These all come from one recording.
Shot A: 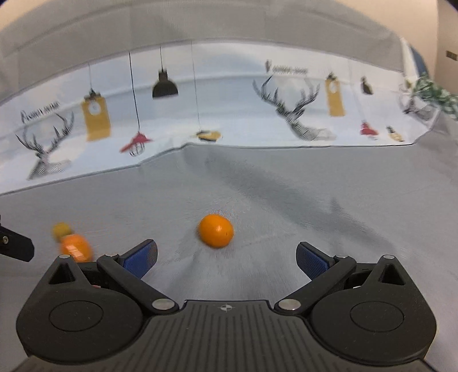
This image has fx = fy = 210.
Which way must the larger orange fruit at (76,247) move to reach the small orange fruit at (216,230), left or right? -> right
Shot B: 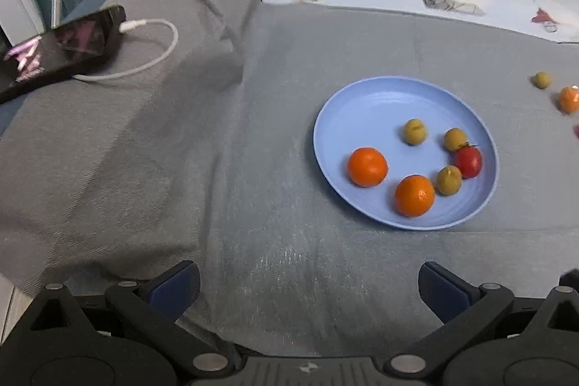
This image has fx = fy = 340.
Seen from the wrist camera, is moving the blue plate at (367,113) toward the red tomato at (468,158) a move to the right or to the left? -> right
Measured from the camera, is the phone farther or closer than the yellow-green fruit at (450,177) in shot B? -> closer
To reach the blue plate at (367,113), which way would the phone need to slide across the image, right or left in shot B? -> right
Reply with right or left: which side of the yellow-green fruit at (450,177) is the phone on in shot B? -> left
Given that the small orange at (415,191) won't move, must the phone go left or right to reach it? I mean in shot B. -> right
